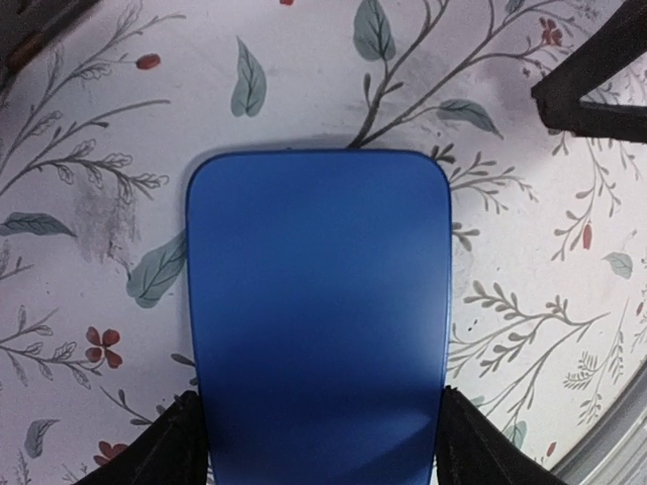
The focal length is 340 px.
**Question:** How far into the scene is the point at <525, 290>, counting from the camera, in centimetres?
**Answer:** 11.1 cm

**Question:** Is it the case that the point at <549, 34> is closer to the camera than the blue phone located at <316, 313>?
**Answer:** No

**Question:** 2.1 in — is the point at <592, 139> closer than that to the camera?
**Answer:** No

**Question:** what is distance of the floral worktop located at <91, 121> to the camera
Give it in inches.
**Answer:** 3.4 in

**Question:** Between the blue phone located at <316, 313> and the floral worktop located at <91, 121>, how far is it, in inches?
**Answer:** 3.5 in

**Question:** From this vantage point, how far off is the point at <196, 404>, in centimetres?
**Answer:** 8.7 cm

